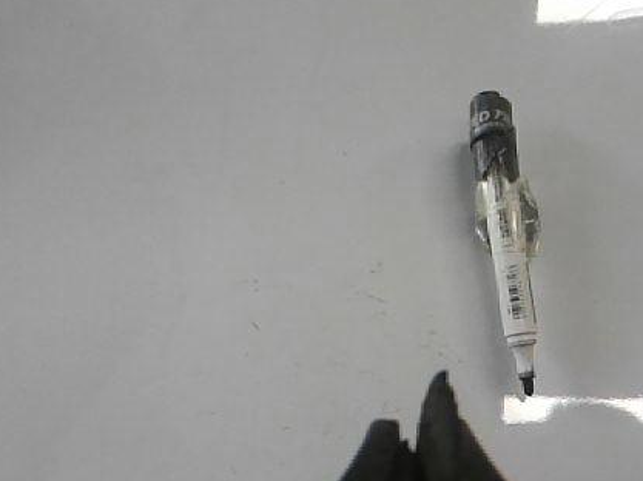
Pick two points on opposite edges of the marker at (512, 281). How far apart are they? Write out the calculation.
Actual span ≈ 13.3 cm
Opposite edges: (497, 93), (521, 390)
Span in the image = √((521 − 497)² + (390 − 93)²) = 298 px
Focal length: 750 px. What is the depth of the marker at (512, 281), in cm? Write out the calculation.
Depth = focal length × actual span ÷ span in the image = 750 × 13.3 ÷ 298 = 33.5 cm
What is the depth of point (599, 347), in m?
0.340
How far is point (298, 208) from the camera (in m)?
0.364
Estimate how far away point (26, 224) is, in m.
0.370
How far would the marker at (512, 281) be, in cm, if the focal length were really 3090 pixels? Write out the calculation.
Depth = focal length × actual span ÷ span in the image = 3090 × 13.3 ÷ 298 = 137.9 cm
